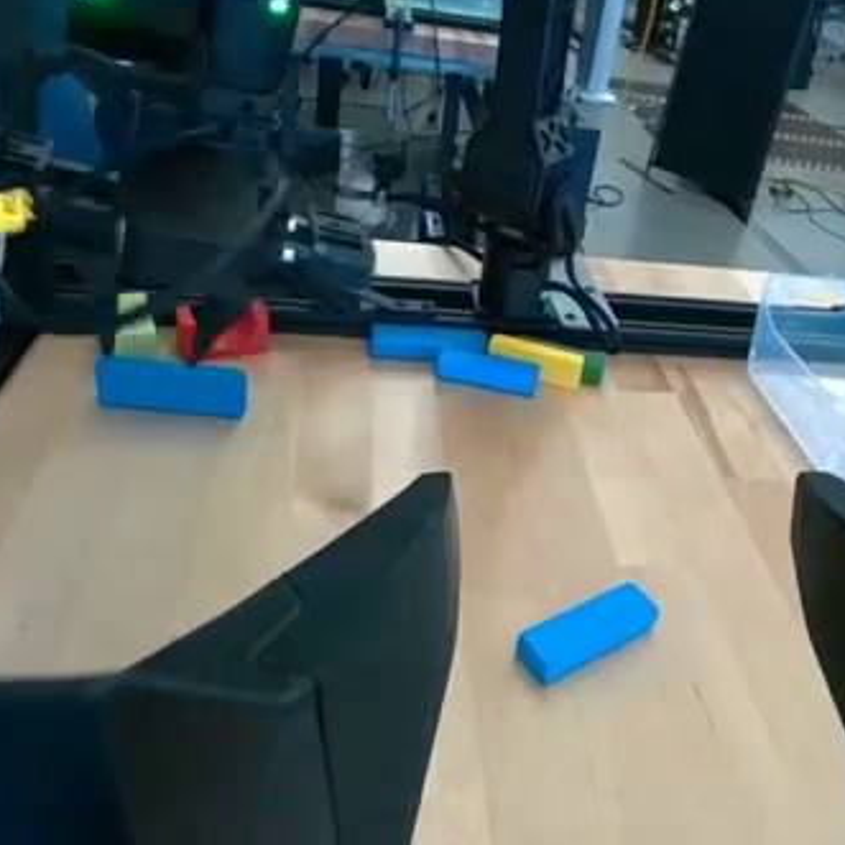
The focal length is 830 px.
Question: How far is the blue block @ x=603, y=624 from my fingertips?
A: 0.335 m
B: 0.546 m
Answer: A

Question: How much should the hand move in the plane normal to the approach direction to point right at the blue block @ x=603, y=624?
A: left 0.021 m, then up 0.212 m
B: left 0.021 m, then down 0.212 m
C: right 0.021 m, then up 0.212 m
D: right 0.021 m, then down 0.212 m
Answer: D

